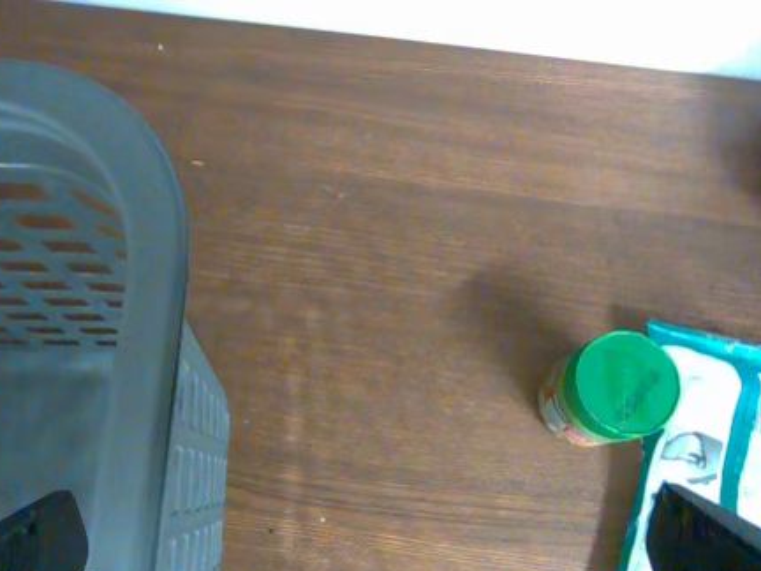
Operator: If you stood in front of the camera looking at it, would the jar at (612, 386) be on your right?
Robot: No
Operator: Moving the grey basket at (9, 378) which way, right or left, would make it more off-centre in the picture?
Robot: Left
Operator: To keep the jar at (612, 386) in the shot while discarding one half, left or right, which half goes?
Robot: Left
